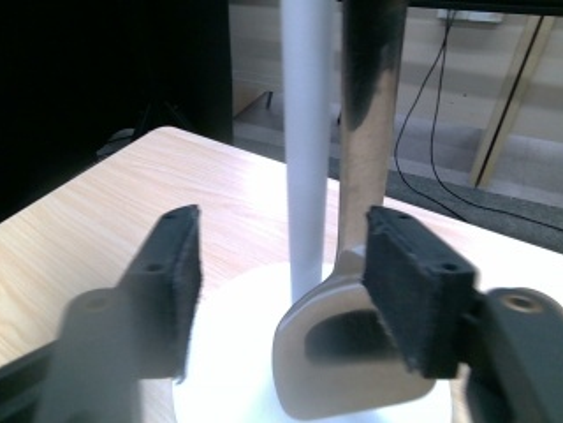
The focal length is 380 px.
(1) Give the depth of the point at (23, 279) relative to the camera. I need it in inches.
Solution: 15.2 in.
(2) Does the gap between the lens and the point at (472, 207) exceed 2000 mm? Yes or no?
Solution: No.
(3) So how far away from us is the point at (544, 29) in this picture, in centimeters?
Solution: 109.3 cm.
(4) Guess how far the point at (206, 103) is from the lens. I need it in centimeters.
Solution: 130.8 cm.
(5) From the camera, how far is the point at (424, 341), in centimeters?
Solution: 7.6 cm.
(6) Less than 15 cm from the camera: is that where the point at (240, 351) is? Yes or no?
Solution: No.
